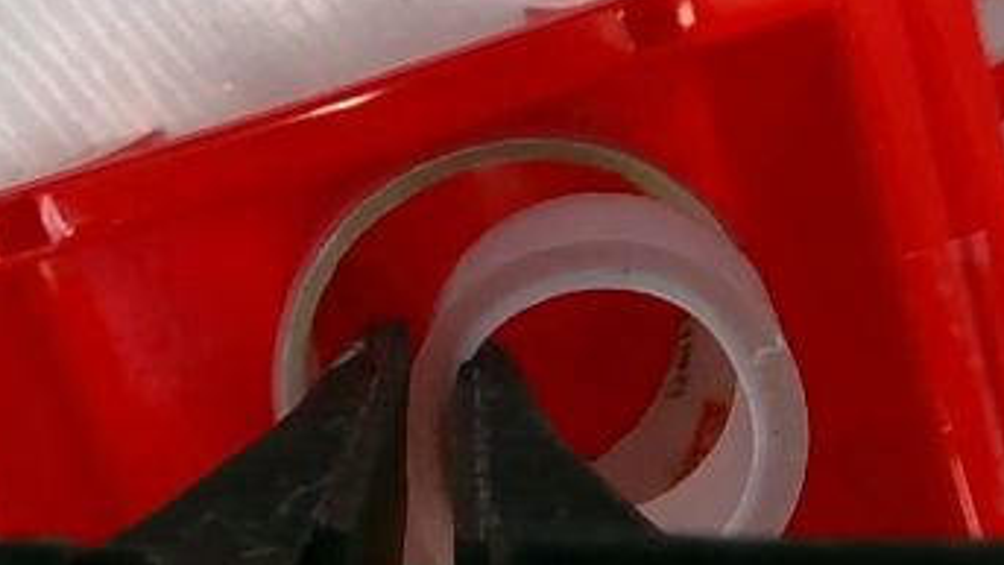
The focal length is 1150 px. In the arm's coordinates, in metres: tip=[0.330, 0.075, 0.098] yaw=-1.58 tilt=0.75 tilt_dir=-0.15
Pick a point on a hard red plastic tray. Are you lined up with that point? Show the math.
Hard red plastic tray: pixel (54, 343)
Where the gripper would land, going straight down: (398, 258)
Gap right in the picture ≈ -0.069 m
Gap up in the picture ≈ -0.018 m
Picture right, in the arm's axes = (cos(yaw), sin(yaw)) = (cos(-1.58), sin(-1.58)) = (-0.009, -1.000)
Picture up, in the arm's axes = (-sin(yaw), cos(yaw)) = (1.000, -0.009)
Move = gap right × picture right + gap up × picture up = -0.069 × (-0.009, -1.000) + (-0.018) × (1.000, -0.009) = (-0.017, 0.069) m
New position = tip + move = (0.330, 0.075) + (-0.017, 0.069) = (0.313, 0.144) m
Distance to move = √((-0.017)² + 0.069²) = 0.071 m
Lined up (within 0.02 m)? 0.071 ≥ 0.02, so no
